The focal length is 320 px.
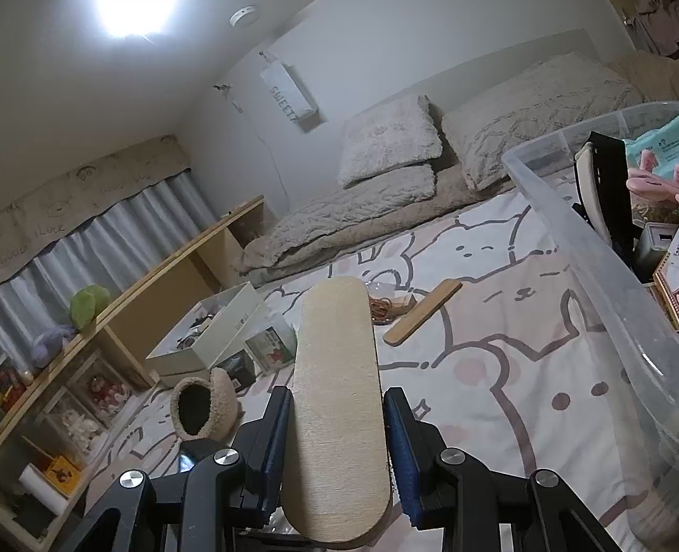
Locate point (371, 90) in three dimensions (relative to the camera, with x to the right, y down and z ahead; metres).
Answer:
(0.130, -0.773, 1.171)

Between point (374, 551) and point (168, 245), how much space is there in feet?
4.896

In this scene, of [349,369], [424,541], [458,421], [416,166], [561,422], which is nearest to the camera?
[349,369]

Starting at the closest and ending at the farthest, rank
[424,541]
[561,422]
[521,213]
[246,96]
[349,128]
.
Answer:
1. [424,541]
2. [561,422]
3. [521,213]
4. [349,128]
5. [246,96]

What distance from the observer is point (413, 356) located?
43.3cm

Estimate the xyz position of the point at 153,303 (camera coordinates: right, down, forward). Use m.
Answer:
(-0.750, 0.092, 1.144)

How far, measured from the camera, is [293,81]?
3.760 ft

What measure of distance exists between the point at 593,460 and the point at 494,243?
47.5cm

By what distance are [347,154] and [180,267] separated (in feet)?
2.846

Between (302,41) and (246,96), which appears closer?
(302,41)

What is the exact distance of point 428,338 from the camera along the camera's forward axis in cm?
45.1

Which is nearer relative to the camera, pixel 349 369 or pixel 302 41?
pixel 349 369

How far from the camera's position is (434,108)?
1.126 m

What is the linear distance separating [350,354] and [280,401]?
3.9 centimetres

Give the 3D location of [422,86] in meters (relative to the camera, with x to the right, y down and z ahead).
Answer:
(0.326, -0.765, 1.098)

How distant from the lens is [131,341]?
0.983 m

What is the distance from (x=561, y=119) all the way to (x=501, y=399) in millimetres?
827

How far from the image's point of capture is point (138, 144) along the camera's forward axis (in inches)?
52.77

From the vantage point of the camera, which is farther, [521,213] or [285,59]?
[285,59]

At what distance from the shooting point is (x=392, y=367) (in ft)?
1.431

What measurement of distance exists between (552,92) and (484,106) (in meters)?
0.242

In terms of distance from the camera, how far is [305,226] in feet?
3.635

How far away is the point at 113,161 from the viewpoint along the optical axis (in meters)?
1.201
